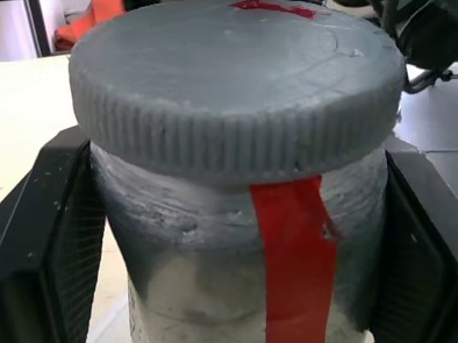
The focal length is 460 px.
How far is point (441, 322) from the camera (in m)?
0.06
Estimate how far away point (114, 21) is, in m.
0.08
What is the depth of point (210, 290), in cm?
6.6
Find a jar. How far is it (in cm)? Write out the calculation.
Location: (234, 314)
Edge pixels: (99, 189), (385, 189)
Size in the image = 385 - 99 = 286 px
True size ≈ 4.4 cm
Distance from the camera = focal length · true size / size in the image = 460 · 4.4 / 286 = 7.1 cm
